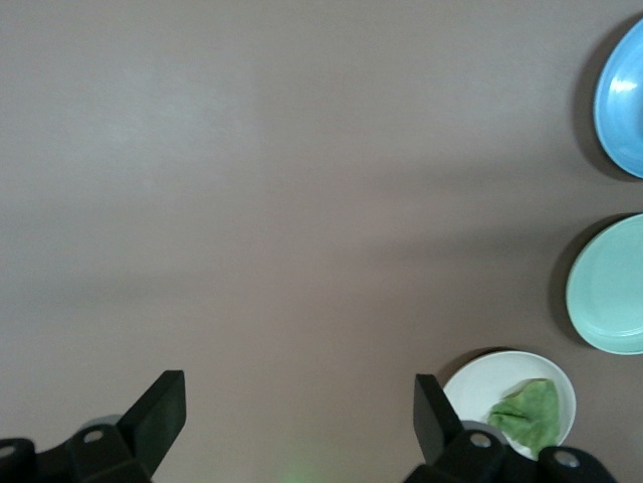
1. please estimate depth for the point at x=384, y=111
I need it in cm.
about 46.3 cm
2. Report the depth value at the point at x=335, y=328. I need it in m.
about 0.536 m
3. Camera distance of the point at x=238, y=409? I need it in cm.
about 56.7 cm
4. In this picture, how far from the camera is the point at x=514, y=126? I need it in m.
about 0.471 m
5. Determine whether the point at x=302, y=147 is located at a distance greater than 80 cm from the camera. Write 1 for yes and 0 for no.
0
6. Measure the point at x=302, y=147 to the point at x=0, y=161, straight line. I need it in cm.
about 36.7 cm
